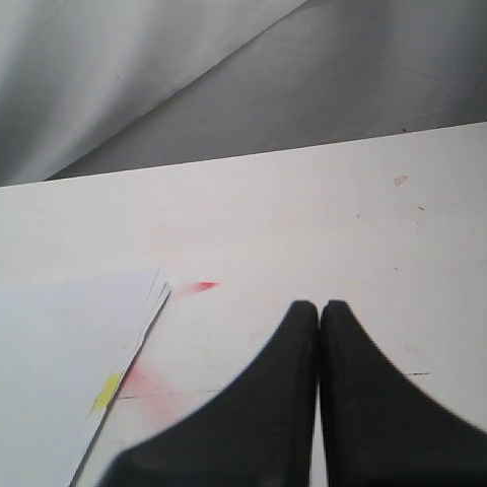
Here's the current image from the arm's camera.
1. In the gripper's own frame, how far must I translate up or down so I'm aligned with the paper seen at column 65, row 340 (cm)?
16.4 cm down.
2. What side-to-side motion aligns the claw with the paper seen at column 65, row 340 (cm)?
20.2 cm to the left.
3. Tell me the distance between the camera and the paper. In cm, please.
~41.8 cm.
